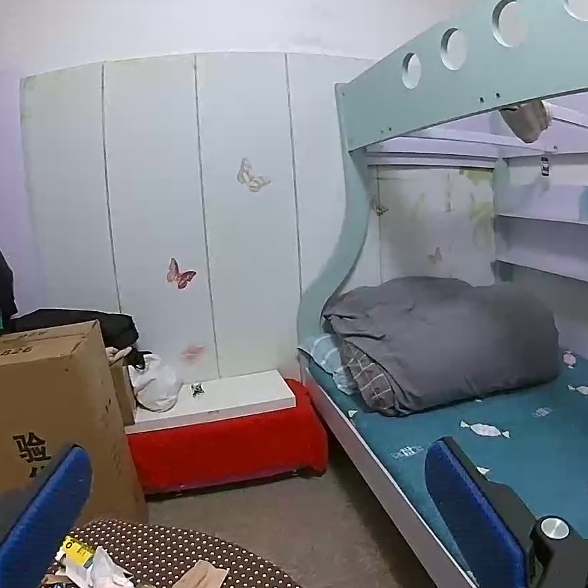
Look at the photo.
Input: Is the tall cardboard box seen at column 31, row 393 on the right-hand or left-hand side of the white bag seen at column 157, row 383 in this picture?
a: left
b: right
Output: a
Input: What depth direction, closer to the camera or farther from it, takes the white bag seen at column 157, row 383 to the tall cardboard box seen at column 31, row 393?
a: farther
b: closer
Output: b
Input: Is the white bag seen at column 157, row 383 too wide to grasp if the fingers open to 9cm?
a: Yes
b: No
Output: a
